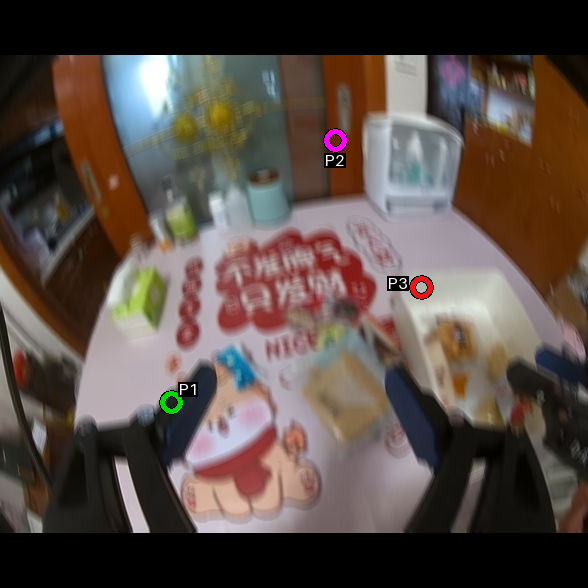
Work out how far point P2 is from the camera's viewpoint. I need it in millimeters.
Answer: 616
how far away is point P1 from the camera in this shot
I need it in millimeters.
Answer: 77
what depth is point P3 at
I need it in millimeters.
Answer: 377
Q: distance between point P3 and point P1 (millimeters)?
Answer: 406
